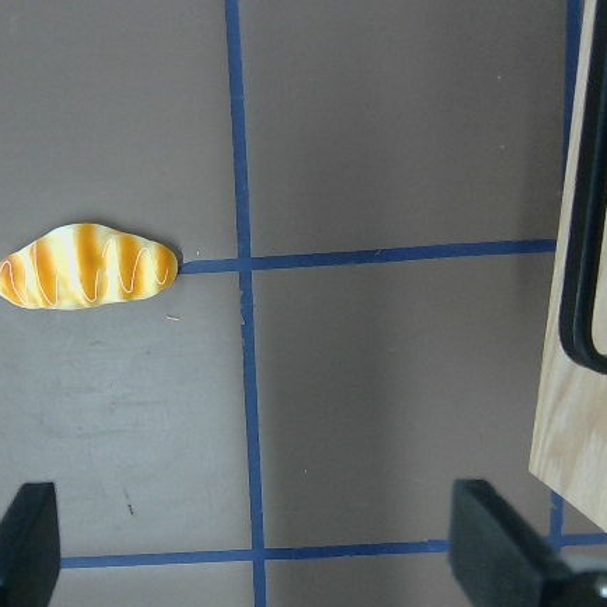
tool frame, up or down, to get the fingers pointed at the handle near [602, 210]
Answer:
The gripper should go up.
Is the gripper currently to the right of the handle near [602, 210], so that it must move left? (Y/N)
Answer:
N.
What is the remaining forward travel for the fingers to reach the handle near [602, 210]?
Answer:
The handle near [602, 210] is 109 millimeters ahead.
